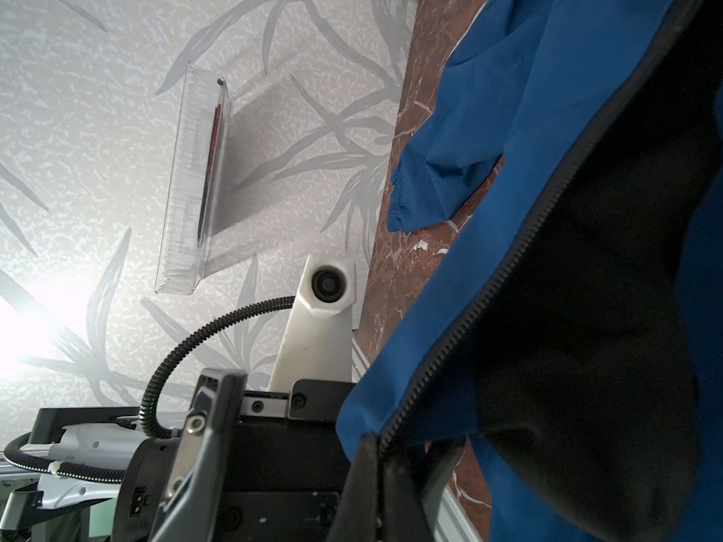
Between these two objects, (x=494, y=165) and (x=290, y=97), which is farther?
(x=290, y=97)

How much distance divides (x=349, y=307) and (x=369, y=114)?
60.7 cm

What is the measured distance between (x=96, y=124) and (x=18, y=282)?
30.2 cm

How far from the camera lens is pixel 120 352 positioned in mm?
647

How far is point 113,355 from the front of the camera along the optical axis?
0.644m

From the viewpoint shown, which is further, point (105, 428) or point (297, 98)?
point (297, 98)

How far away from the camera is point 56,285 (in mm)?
597

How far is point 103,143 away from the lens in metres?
0.576

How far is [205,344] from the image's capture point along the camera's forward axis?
69.2 cm

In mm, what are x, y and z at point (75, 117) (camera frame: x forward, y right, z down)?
(559, -497, -251)

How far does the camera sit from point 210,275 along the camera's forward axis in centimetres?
66.6

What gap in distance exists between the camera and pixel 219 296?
0.679m

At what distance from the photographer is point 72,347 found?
62.1 cm

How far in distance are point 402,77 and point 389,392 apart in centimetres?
75.7

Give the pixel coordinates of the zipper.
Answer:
(507, 272)

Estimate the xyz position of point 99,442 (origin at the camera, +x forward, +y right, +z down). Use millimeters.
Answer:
(311, -258, 158)

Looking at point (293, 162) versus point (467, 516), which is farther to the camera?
point (293, 162)

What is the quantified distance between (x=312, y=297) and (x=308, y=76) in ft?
2.013
